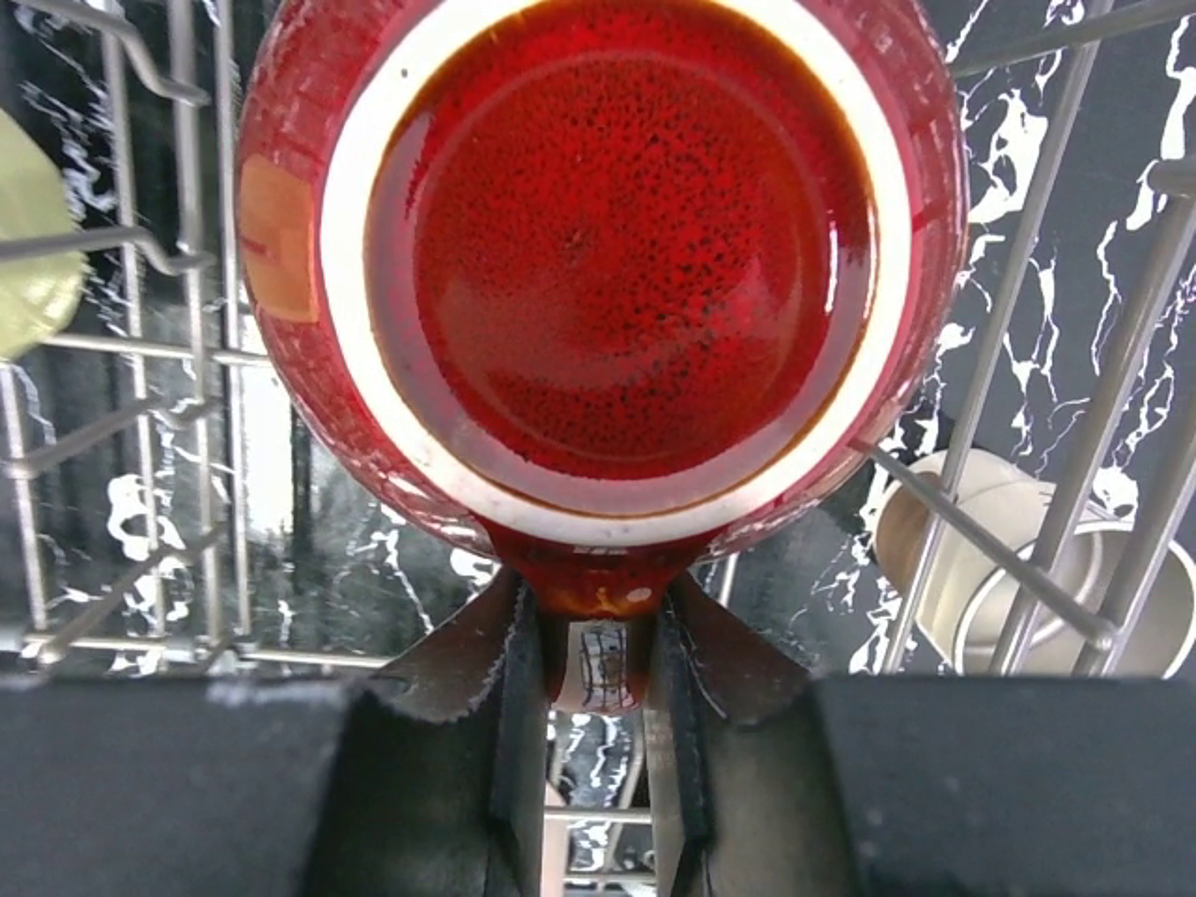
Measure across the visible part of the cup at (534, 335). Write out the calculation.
Real size ≈ 9.1 cm
Opposite edges: (264, 335), (935, 335)
Apparent size = 935 − 264 = 671 px
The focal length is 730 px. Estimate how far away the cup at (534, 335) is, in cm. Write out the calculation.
Distance from the camera = focal length × real size / apparent size = 730 × 9.1 / 671 = 9.9 cm
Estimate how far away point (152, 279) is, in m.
0.25
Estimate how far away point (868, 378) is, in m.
0.10
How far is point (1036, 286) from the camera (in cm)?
26.8
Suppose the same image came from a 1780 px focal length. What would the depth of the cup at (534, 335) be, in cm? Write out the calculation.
Distance from the camera = focal length × real size / apparent size = 1780 × 9.1 / 671 = 24.1 cm
